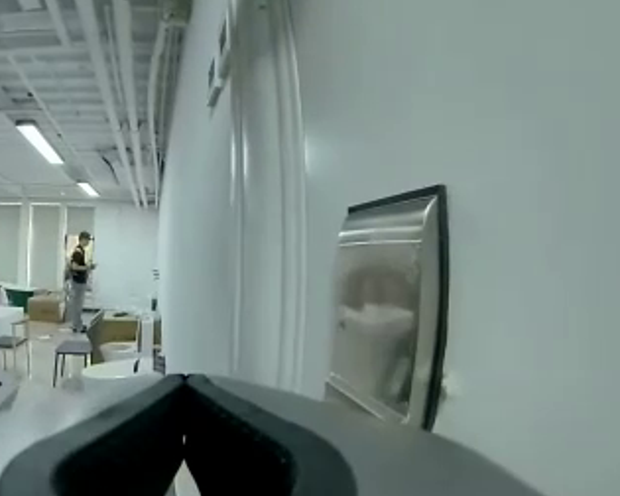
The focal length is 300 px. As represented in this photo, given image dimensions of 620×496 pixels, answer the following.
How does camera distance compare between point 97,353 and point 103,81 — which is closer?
point 103,81

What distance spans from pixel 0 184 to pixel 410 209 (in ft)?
14.950

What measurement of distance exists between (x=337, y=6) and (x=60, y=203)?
426.9 cm

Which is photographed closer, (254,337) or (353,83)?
(353,83)

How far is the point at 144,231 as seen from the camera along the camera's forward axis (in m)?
3.524

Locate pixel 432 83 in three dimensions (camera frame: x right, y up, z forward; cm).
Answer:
(6.4, 7.6, 13.9)

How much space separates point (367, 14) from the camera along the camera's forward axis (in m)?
0.169

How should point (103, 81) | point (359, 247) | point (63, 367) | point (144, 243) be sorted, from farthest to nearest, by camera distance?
point (144, 243), point (63, 367), point (103, 81), point (359, 247)

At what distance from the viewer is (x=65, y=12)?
896 mm

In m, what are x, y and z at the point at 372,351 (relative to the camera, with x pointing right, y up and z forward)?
(0.034, -0.052, 0.158)

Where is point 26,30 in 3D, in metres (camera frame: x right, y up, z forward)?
(-1.389, 1.224, 0.847)

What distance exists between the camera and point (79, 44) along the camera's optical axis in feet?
3.554

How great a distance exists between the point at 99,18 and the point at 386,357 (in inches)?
65.67

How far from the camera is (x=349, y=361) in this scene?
0.173m

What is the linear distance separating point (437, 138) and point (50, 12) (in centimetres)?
166.1

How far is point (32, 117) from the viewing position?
1.717 meters

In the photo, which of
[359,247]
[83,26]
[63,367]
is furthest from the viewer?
[63,367]

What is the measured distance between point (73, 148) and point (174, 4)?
2385mm

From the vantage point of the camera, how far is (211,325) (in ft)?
1.800

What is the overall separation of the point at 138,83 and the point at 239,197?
206.9 centimetres

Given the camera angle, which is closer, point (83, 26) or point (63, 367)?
point (83, 26)

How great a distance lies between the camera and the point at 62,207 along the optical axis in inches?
115.20

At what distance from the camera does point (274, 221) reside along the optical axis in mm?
273
